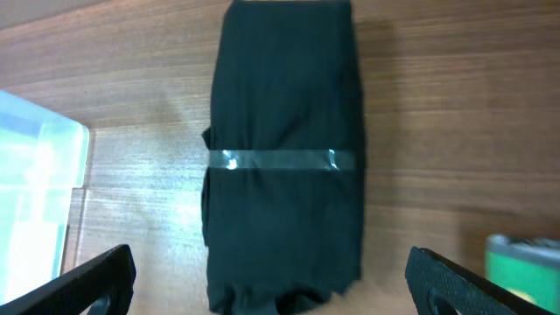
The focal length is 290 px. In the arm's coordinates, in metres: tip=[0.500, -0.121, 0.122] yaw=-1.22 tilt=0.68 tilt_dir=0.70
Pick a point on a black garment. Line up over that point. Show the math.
Black garment: at (283, 214)
Where the gripper would land: (314, 240)
Error right in the picture ≈ -0.020 m
Error up in the picture ≈ 0.016 m
Picture right, in the arm's axes = (cos(yaw), sin(yaw)) = (cos(-1.22), sin(-1.22)) = (0.344, -0.939)
Picture up, in the arm's axes = (-sin(yaw), cos(yaw)) = (0.939, 0.344)
Move = error right × picture right + error up × picture up = -0.020 × (0.344, -0.939) + 0.016 × (0.939, 0.344) = (0.008, 0.024) m
Goal = tip + move = (0.500, -0.121) + (0.008, 0.024) = (0.508, -0.097) m
Distance to move = √(0.008² + 0.024²) = 0.025 m
Already lined up (within 0.02 m)? 0.025 ≥ 0.02, so no
